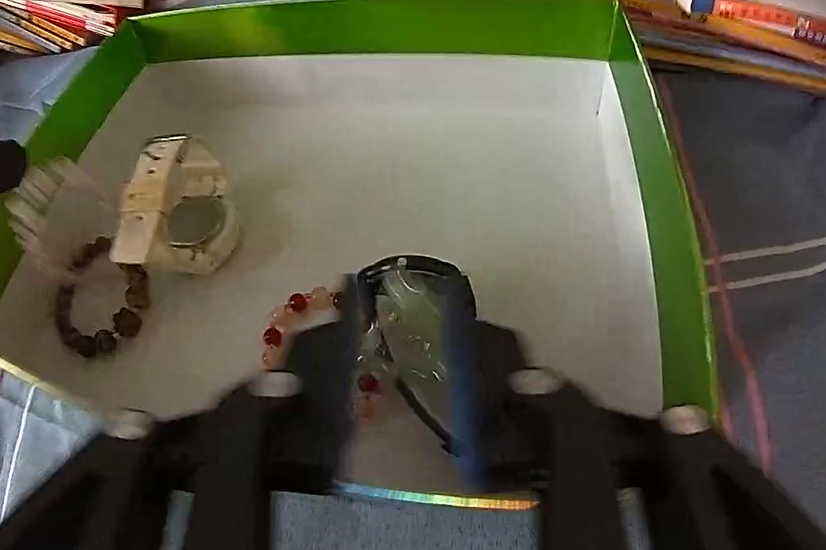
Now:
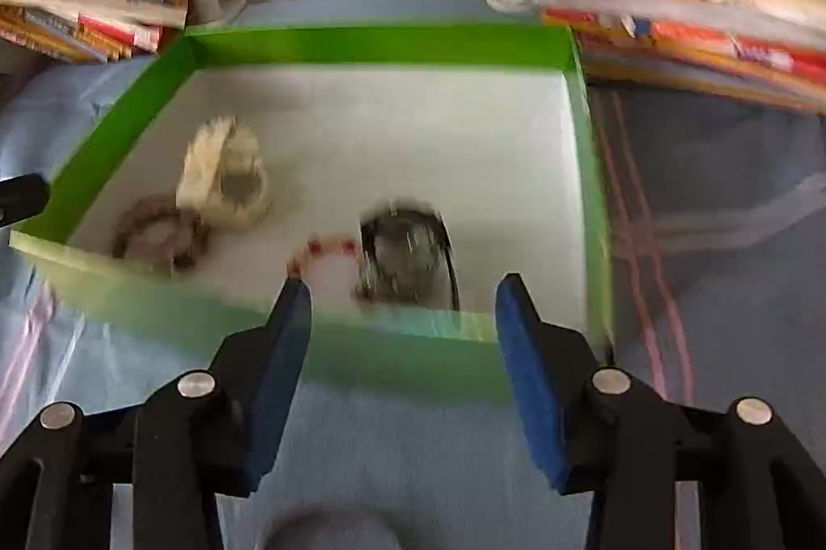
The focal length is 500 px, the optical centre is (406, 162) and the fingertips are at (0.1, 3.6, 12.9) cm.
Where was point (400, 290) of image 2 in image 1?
[412, 362]
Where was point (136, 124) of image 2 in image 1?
[82, 129]
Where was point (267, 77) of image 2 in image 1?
[237, 70]
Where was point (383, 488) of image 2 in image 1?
out of view
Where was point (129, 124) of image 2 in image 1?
[74, 128]
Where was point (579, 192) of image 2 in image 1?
[643, 216]
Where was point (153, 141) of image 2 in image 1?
[99, 154]
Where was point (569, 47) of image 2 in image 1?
[622, 26]
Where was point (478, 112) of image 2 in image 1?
[503, 108]
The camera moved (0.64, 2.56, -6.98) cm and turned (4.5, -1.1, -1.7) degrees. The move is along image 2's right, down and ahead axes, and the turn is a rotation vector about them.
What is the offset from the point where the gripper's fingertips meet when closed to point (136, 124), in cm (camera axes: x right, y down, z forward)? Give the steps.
In image 1: (82, 129)
Lens distortion: too large to triangulate
Depth ≈ 29.5 cm
Right of the camera ≈ -17.9 cm
Down from the camera ≈ -2.5 cm
Offset = (right, down, depth) − fingertips = (-17.9, -2.5, 29.5) − (0.1, 3.6, 12.9) = (-18.0, -6.1, 16.6) cm
Between the fingers? no
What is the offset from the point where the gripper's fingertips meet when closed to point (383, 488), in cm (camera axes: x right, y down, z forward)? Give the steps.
In image 1: out of view, so can't triangulate
Depth ≈ 17.3 cm
Right of the camera ≈ -0.9 cm
Down from the camera ≈ 13.4 cm
Offset = (right, down, depth) − fingertips = (-0.9, 13.4, 17.3) − (0.1, 3.6, 12.9) = (-1.0, 9.8, 4.4) cm
Between the fingers? no
